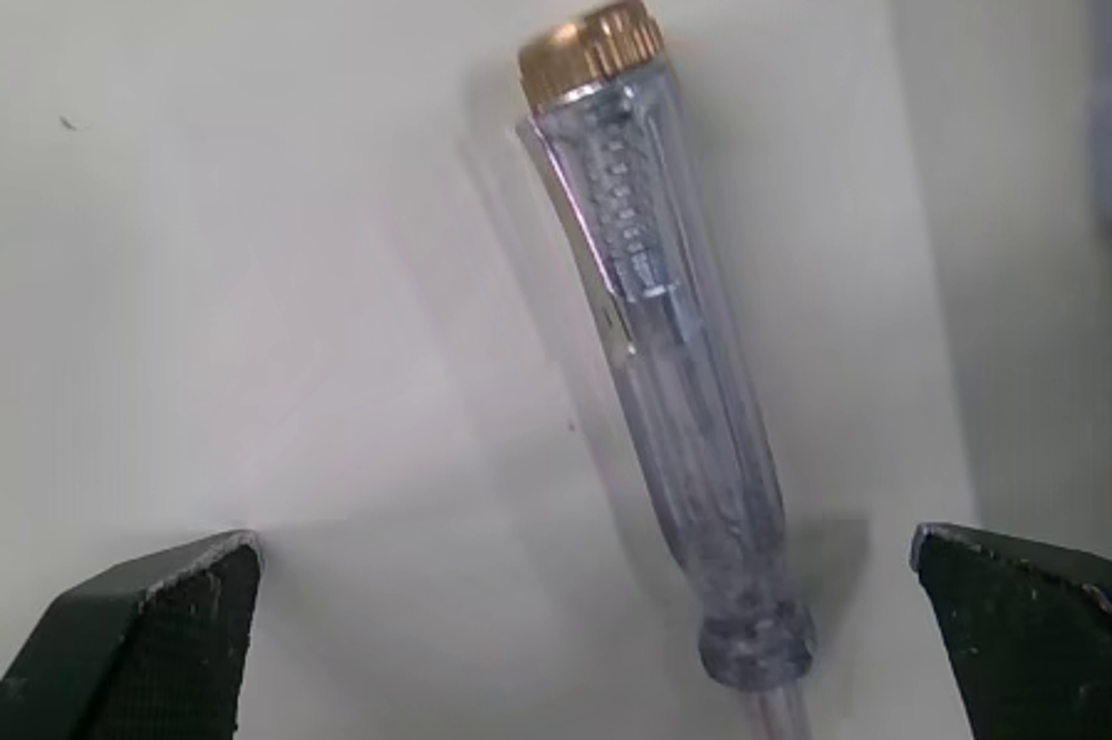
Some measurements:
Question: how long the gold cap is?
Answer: 12 mm

